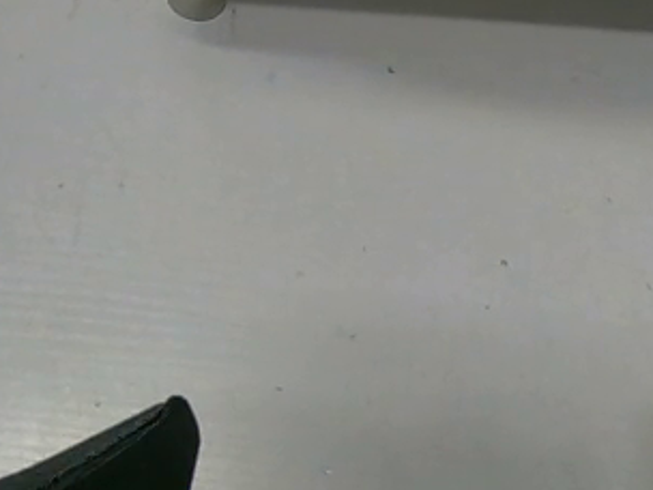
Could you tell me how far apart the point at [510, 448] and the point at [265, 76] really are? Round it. around 19 centimetres
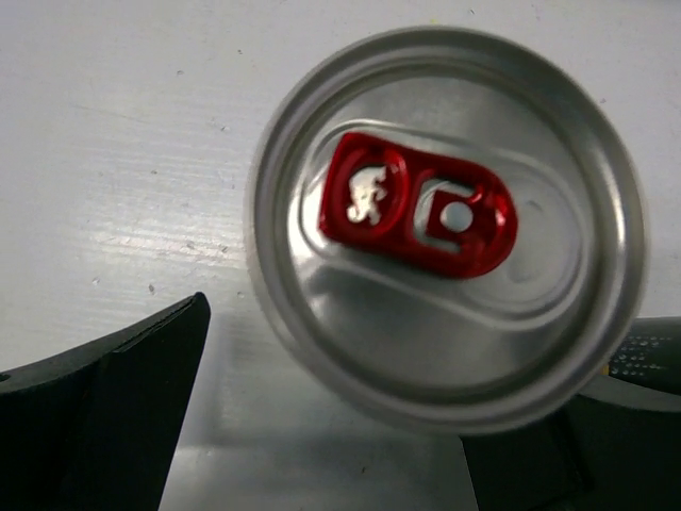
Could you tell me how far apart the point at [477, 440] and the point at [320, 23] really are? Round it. around 19 centimetres
